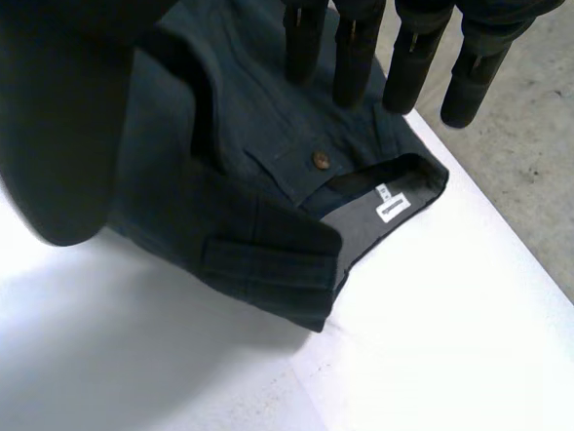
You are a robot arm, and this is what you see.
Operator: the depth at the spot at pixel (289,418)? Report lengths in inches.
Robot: Its depth is about 7.6 in.
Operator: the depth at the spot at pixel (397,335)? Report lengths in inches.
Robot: Its depth is about 10.7 in.
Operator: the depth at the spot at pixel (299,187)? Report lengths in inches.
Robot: Its depth is about 11.6 in.
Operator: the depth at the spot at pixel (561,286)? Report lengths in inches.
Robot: Its depth is about 23.0 in.
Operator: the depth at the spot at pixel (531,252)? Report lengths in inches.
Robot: Its depth is about 23.8 in.
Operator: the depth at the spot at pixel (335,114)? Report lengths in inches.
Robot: Its depth is about 13.9 in.
